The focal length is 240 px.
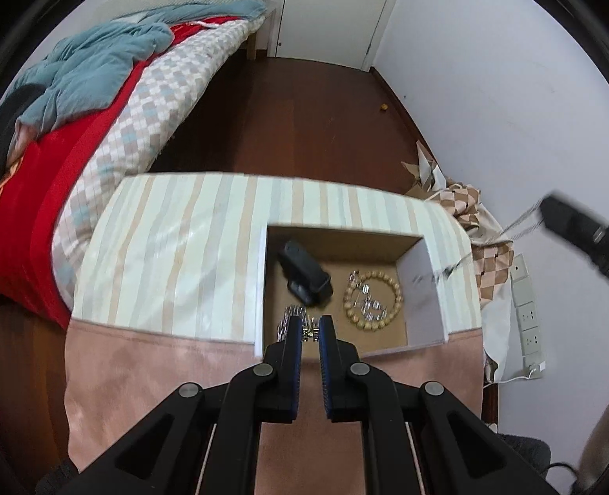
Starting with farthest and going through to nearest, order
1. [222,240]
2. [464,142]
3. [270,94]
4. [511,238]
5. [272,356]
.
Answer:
[270,94] → [464,142] → [511,238] → [222,240] → [272,356]

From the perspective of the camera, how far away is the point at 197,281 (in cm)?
24.8

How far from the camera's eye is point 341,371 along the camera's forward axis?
7.7 centimetres

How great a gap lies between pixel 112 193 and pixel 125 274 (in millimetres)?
155

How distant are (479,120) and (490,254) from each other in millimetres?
605

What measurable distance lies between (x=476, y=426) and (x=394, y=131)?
1.523m

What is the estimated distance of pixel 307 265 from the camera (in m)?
0.223

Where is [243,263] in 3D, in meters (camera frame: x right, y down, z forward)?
(-0.069, 0.017, 0.267)

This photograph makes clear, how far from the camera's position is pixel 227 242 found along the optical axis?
0.276 m

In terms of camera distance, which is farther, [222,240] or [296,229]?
[222,240]

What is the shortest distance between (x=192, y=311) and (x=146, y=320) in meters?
0.058

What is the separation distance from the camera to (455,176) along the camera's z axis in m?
0.936

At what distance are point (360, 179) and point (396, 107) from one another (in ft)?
2.966

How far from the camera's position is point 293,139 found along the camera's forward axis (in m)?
1.045

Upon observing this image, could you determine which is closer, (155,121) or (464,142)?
(155,121)

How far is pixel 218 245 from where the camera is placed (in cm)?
27.2

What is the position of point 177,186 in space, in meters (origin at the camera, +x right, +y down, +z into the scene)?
(-0.180, -0.088, 0.301)

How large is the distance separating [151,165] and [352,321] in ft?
1.465

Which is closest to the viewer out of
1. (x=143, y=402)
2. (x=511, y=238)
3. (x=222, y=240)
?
(x=143, y=402)

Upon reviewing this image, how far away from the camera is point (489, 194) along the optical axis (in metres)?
0.736

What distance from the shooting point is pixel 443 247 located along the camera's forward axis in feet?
1.072

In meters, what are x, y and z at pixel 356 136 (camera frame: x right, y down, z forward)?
(0.266, -0.581, 1.148)

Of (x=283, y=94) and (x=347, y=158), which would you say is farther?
(x=283, y=94)
